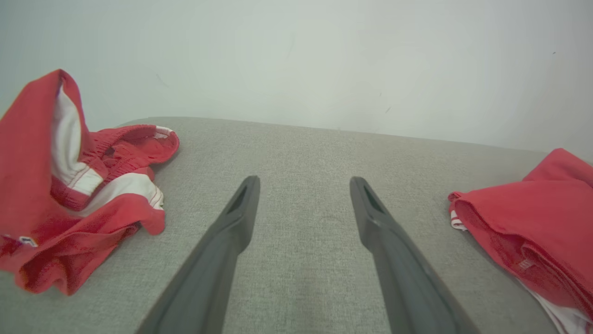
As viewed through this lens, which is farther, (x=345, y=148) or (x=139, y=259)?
(x=345, y=148)

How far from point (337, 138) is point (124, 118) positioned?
1.909ft

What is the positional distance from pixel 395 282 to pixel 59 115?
241mm

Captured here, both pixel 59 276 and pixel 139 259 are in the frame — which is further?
pixel 139 259

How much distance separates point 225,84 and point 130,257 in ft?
1.567

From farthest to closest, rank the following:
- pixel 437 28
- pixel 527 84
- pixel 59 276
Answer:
pixel 527 84 > pixel 437 28 > pixel 59 276

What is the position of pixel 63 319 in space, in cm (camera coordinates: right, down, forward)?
(-16.0, 9.8, 14.1)

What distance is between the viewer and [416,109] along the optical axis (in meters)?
0.589

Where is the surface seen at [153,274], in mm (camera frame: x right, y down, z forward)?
(-112, 76, 170)

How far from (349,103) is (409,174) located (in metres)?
0.337

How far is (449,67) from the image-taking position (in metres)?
0.530

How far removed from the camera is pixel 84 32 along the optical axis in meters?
0.480

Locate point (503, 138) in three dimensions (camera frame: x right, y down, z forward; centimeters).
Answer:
(61.3, -11.4, 63.5)

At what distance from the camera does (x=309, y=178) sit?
0.274 m

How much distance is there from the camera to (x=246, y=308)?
0.518ft

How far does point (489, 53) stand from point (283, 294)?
2.303 ft

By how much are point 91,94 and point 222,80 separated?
35.1cm

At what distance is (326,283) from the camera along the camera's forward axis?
0.576ft

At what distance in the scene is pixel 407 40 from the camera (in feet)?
1.642

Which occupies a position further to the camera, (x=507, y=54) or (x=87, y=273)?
(x=507, y=54)

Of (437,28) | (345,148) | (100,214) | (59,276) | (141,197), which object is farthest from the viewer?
(437,28)

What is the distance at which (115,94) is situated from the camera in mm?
558

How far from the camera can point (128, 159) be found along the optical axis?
0.228m
